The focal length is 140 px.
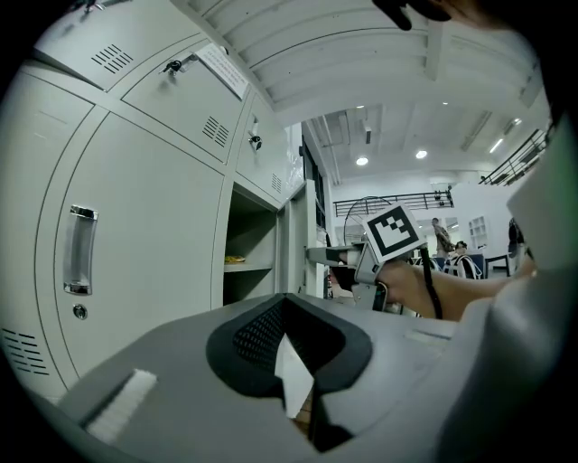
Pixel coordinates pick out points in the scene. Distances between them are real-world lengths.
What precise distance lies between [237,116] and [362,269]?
0.50 m

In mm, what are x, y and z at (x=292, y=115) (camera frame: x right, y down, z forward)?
(51, -1238, 1211)

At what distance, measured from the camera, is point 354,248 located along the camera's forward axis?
0.638 feet

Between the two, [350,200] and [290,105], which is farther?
[350,200]

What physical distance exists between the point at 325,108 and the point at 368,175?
5578 mm

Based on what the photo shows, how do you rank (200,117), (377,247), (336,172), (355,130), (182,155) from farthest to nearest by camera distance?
(336,172) > (355,130) > (200,117) > (182,155) > (377,247)

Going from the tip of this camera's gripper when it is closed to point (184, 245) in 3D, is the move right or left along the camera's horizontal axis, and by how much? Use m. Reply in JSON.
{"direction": "left", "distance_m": 0.187}

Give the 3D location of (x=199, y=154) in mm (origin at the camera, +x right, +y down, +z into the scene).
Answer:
(-182, -157, 231)

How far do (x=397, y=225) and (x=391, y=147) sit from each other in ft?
20.24

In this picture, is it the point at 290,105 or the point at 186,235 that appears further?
the point at 290,105

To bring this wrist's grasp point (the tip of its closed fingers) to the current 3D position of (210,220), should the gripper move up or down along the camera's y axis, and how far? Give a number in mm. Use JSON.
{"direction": "up", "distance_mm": 74}

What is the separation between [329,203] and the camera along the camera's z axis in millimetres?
5612

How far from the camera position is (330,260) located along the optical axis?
0.728ft

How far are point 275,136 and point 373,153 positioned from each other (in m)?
5.76

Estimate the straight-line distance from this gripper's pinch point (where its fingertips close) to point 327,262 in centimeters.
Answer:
13.0

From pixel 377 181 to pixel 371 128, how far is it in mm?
2435

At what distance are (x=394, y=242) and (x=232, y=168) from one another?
368mm

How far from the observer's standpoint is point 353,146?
4.24m

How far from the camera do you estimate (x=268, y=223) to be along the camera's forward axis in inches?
22.85

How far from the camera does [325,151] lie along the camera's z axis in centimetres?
457.3

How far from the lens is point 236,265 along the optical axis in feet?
1.11

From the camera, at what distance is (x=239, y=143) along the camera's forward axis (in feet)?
1.11

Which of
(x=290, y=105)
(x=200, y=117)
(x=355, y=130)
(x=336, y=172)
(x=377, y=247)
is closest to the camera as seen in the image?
(x=377, y=247)

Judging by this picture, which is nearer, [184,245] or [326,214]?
[184,245]

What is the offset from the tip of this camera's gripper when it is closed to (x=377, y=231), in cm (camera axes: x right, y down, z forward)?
(11.3, -5.1, 5.3)

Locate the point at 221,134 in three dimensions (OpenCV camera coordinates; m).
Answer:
(-0.165, -0.241, 0.281)

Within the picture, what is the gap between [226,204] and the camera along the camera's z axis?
297mm
